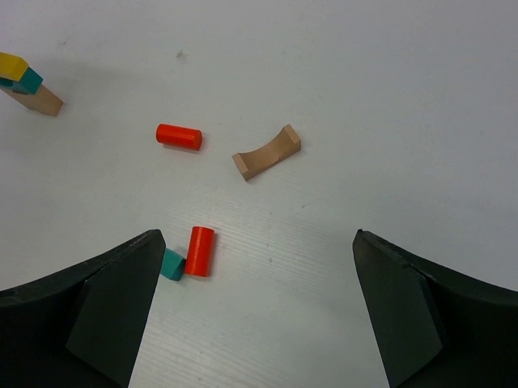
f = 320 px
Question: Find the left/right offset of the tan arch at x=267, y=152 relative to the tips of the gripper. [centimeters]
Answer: Right: 1.1 centimeters

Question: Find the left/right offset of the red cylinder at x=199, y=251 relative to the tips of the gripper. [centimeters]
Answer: Left: 5.8 centimeters

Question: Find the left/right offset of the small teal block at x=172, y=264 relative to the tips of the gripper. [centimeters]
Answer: Left: 8.5 centimeters

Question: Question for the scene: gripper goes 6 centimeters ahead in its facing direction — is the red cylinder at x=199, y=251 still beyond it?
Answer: Yep

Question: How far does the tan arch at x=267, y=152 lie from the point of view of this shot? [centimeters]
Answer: 36.5 centimeters

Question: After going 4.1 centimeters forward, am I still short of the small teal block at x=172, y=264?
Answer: Yep

